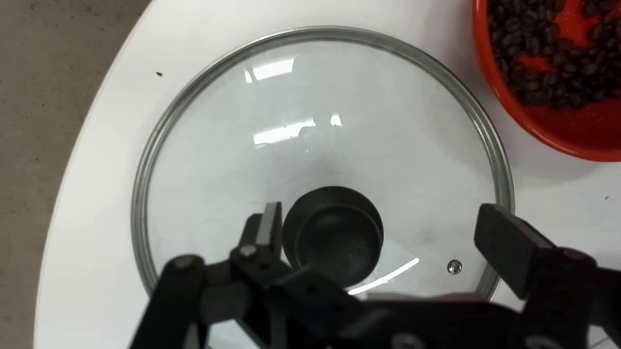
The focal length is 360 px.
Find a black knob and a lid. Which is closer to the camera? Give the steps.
Black knob: at (333, 229), depth ≈ 18.3 cm
Lid: at (328, 107), depth ≈ 22.7 cm
Comparison: 18.3 < 22.7
Closer to the camera: black knob
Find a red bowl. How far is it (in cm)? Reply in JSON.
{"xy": [580, 132], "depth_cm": 21.2}
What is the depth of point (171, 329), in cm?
8.3
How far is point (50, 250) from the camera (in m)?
0.229
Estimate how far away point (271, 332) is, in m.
0.102
